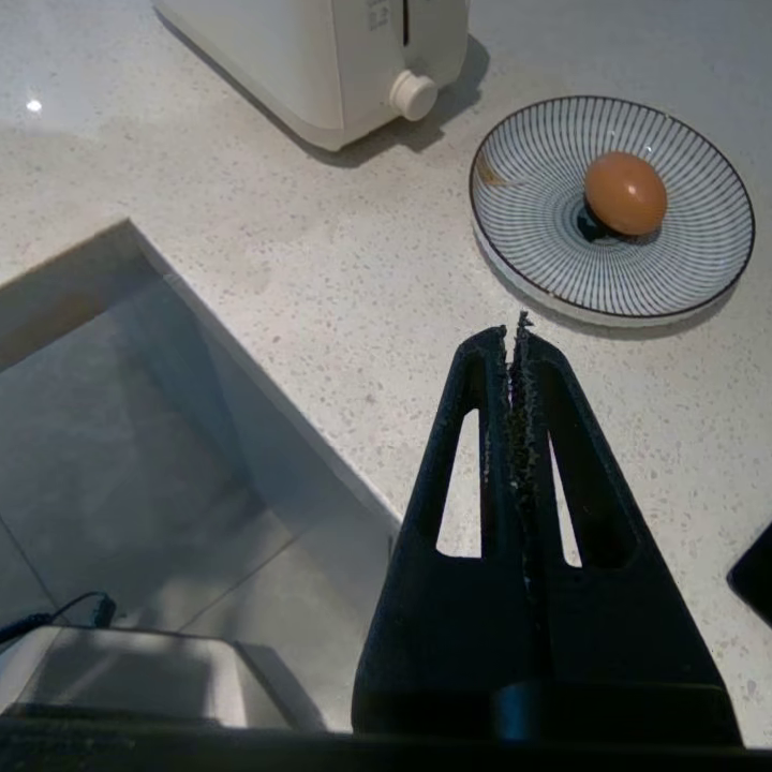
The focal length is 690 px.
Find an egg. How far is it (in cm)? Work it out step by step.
Position in the image: (625, 191)
Endpoints: (585, 173), (665, 213)
Size in pixels = √((665 - 585)² + (213 - 173)²) = 89 px
True size ≈ 5.4 cm
Depth = focal length · true size / size in pixels = 690 · 5.4 / 89 = 41.9 cm
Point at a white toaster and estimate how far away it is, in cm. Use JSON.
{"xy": [344, 62], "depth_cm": 38.5}
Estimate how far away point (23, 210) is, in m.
0.41
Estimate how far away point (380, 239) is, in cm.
43.2
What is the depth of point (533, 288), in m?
0.40
